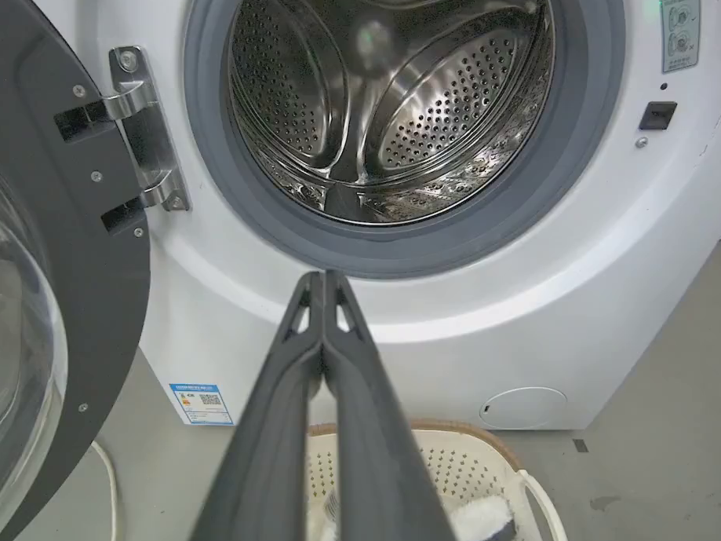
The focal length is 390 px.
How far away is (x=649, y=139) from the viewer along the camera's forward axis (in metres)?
0.32

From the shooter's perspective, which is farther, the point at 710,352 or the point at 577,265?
the point at 710,352

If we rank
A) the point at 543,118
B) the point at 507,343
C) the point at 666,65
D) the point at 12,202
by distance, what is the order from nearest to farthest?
1. the point at 12,202
2. the point at 666,65
3. the point at 543,118
4. the point at 507,343

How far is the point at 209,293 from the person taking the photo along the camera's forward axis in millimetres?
401

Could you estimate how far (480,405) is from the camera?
0.54 metres

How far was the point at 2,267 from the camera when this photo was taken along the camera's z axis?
8.49 inches

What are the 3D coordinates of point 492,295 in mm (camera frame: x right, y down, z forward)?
(141, 28, 429)

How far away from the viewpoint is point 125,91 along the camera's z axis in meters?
0.27

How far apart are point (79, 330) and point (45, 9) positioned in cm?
22.9

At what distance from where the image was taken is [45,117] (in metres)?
0.22

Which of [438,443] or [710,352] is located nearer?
[438,443]

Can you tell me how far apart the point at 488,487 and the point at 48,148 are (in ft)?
1.77

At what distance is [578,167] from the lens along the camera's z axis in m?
0.34

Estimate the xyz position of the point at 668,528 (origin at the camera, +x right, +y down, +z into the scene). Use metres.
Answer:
(0.400, 0.336, 0.510)

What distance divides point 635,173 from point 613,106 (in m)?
0.07

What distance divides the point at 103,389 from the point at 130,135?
21.9 centimetres

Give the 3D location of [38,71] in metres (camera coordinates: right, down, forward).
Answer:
(-0.193, -0.119, 0.206)

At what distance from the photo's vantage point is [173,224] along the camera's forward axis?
0.36 meters

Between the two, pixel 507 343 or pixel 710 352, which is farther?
pixel 710 352

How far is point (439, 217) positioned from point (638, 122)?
19.9 cm

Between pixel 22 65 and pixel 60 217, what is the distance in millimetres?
95

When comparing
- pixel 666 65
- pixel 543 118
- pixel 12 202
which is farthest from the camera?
pixel 543 118

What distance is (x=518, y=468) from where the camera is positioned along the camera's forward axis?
42.0cm
